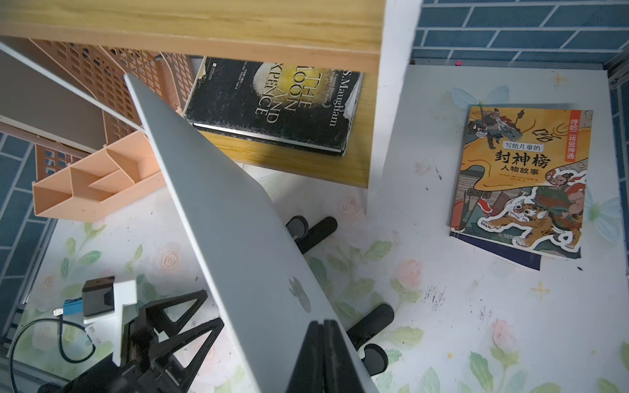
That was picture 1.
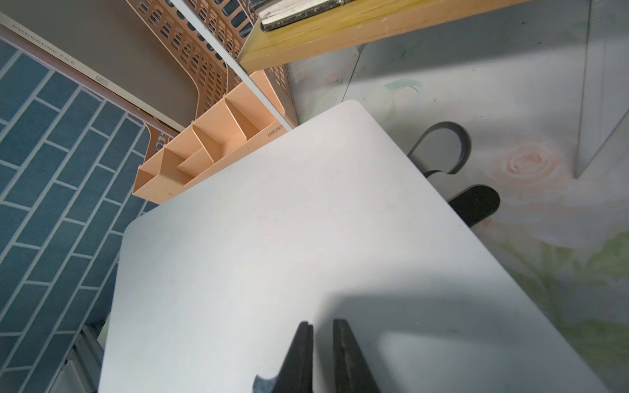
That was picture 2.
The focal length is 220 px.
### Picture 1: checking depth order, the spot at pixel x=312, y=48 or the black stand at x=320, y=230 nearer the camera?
the spot at pixel x=312, y=48

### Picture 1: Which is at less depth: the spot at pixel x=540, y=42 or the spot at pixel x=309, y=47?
the spot at pixel x=309, y=47

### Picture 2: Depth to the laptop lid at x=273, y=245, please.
5.4 inches

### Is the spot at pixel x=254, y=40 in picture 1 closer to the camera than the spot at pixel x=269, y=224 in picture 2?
yes

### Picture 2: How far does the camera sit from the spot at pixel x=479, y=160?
9.3 inches

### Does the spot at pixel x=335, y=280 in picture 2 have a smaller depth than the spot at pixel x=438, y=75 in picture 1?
yes

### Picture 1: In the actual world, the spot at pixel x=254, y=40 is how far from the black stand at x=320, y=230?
13.3 inches

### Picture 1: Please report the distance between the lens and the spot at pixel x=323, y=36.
4.1 inches

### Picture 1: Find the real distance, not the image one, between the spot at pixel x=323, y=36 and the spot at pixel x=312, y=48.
0.3 inches

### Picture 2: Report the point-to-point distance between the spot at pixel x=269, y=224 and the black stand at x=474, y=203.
7.9 inches

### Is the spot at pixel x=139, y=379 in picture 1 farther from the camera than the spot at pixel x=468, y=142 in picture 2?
yes

